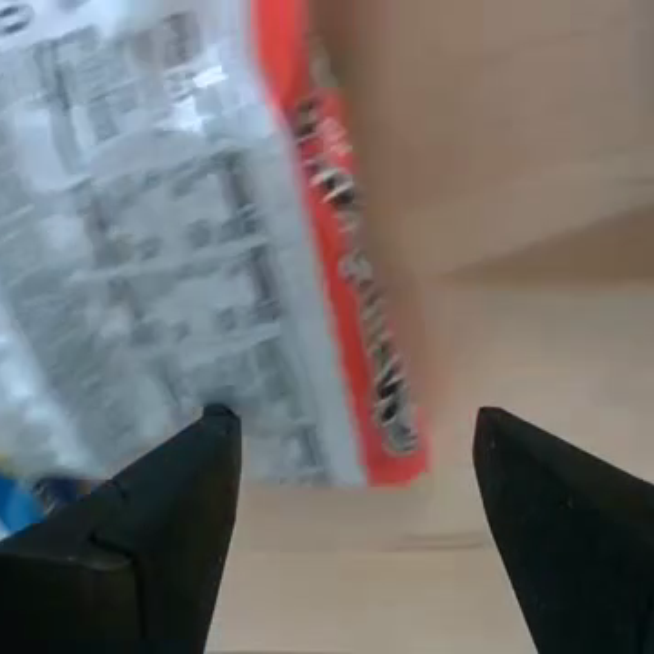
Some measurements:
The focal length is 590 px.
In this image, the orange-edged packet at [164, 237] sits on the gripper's left.
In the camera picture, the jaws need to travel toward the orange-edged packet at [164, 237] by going up.
